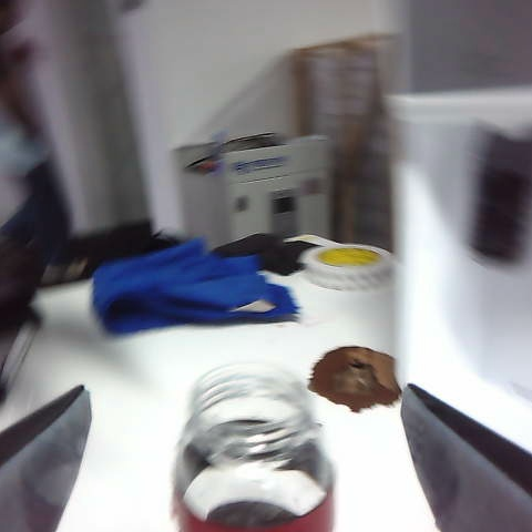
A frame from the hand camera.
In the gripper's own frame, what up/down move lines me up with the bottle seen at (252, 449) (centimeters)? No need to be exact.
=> 6 cm down.
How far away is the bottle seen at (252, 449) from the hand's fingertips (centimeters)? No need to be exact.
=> 8 cm.
